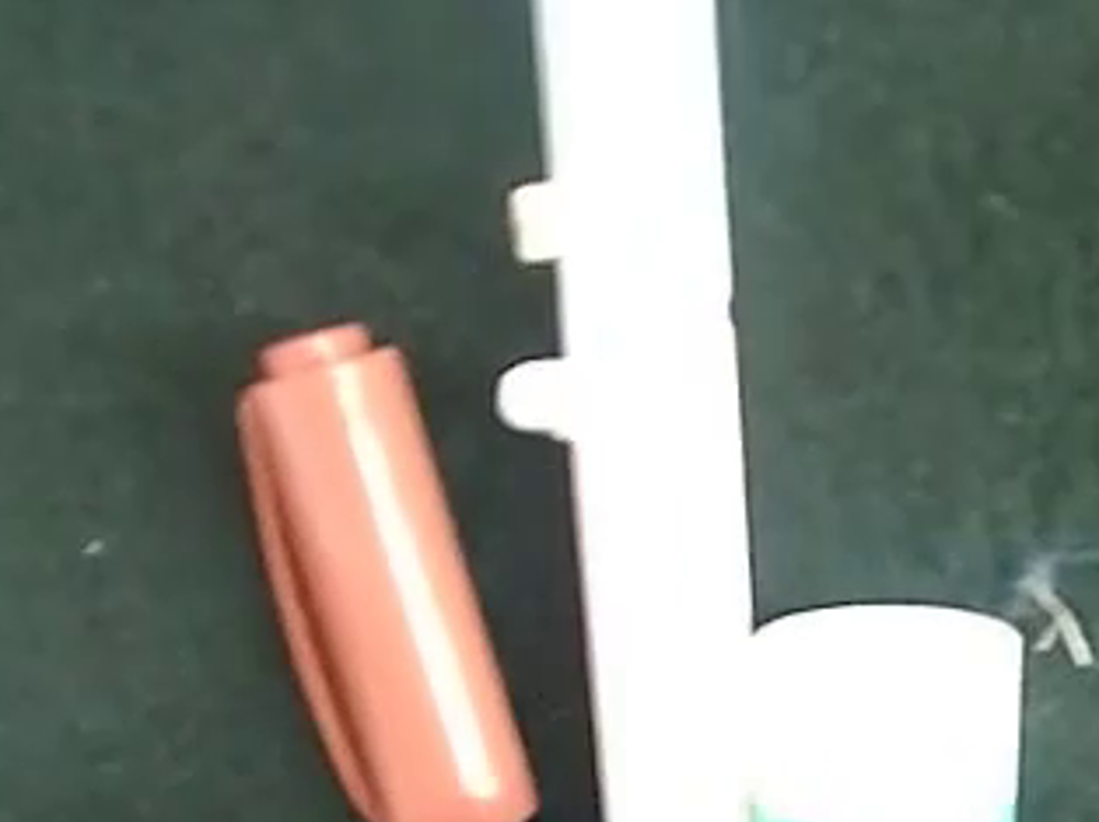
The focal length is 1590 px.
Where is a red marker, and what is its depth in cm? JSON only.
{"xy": [383, 624], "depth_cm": 14.4}
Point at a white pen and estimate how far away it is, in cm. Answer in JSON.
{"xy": [642, 421], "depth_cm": 13.3}
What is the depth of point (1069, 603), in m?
0.149
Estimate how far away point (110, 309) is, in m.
0.149
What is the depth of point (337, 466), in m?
0.142
